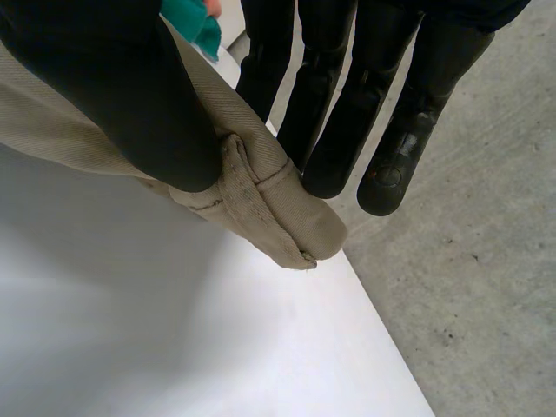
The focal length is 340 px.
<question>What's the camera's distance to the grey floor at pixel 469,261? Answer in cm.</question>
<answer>48.9 centimetres</answer>
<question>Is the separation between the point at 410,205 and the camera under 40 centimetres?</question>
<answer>No</answer>
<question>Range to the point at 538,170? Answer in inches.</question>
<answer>18.2 inches</answer>
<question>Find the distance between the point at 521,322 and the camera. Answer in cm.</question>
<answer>44.3 centimetres</answer>
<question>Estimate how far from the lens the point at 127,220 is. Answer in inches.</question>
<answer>9.5 inches</answer>
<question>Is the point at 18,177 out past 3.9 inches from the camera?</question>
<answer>Yes</answer>
